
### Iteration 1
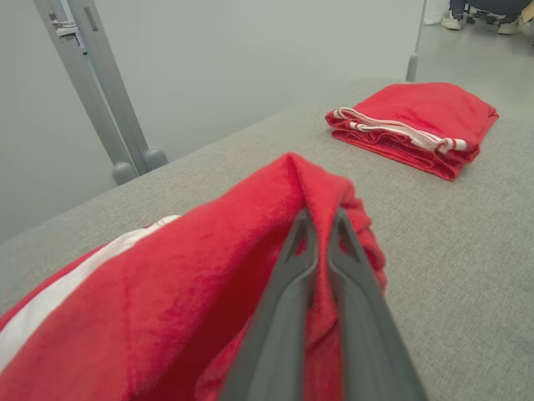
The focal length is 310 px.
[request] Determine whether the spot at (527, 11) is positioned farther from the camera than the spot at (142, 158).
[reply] yes
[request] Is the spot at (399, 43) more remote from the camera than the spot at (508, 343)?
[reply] yes
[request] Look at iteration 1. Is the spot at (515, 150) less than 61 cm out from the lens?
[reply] yes
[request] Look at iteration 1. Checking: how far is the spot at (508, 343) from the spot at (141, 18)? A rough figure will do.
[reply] approx. 67 cm

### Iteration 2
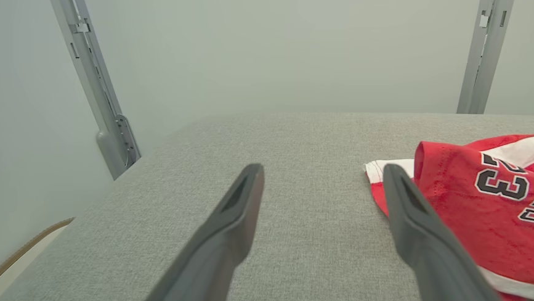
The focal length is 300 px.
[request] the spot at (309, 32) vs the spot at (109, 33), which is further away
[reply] the spot at (109, 33)
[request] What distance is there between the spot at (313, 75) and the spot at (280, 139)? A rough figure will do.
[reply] approx. 41 cm
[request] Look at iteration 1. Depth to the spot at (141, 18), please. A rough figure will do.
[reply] approx. 56 cm

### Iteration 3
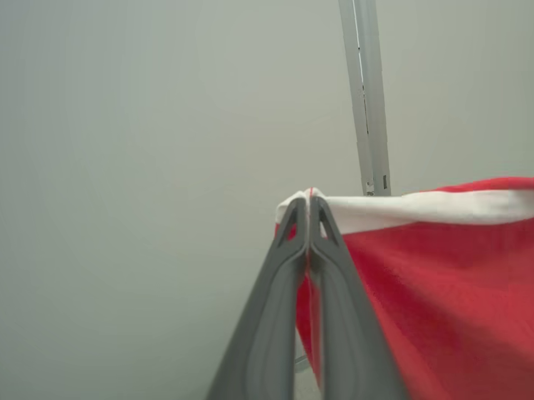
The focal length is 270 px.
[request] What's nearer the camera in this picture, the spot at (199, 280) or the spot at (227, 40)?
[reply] the spot at (227, 40)
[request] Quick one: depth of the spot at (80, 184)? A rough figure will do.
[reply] approx. 47 cm
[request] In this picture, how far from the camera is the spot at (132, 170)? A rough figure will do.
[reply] approx. 48 cm
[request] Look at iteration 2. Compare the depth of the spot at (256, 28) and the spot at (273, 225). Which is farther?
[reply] the spot at (256, 28)
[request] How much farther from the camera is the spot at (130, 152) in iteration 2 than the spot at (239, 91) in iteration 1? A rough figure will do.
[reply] 24 cm
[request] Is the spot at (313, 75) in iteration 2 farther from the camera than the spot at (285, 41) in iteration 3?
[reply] yes
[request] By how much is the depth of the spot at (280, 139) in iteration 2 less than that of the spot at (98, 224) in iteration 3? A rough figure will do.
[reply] 7 cm
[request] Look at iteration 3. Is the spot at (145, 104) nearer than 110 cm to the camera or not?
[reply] yes
